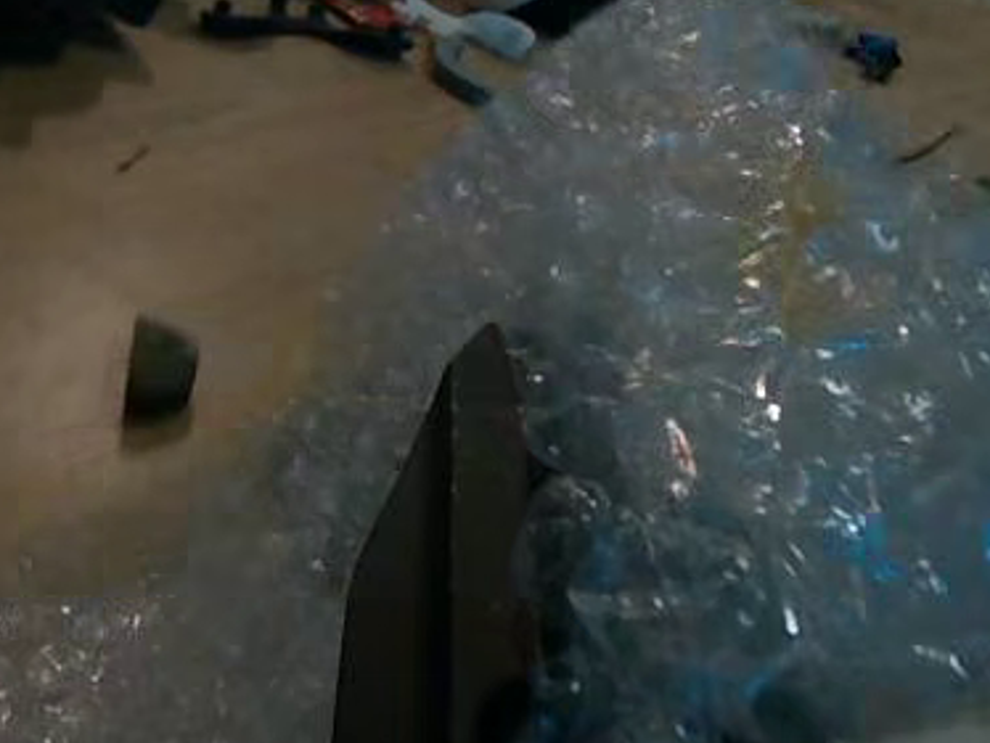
Give me the longest visible dimension of the small dark block. Answer: 2.5 cm
Is the small dark block's width bigger than 3 cm? Return a boolean. Answer: False
How far is the small dark block from where the picture was taken? Answer: 28.5 cm
